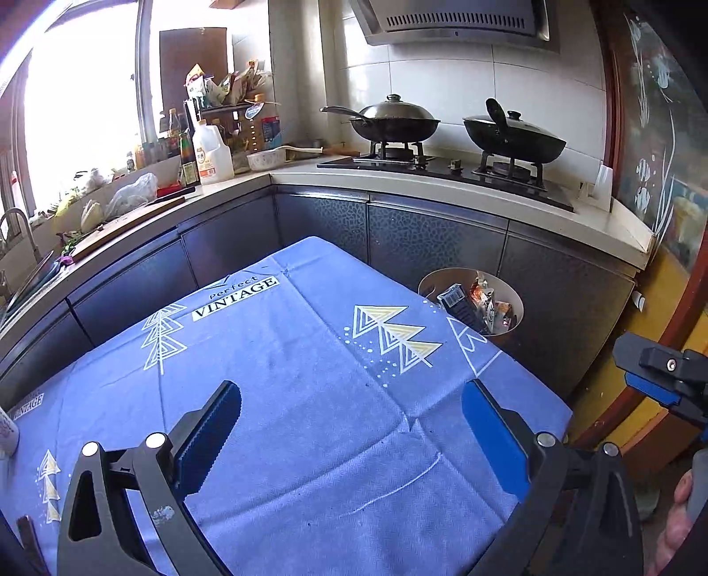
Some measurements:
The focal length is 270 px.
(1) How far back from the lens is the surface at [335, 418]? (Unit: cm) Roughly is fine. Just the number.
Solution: 27
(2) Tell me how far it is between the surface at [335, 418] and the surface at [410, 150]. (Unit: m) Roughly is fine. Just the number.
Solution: 0.86
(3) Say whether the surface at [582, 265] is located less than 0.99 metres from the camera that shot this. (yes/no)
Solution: Yes
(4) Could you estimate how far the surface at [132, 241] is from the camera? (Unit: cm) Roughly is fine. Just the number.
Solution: 52
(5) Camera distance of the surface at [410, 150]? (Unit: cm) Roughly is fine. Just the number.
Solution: 80
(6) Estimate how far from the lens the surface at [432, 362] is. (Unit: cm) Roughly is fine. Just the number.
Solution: 32
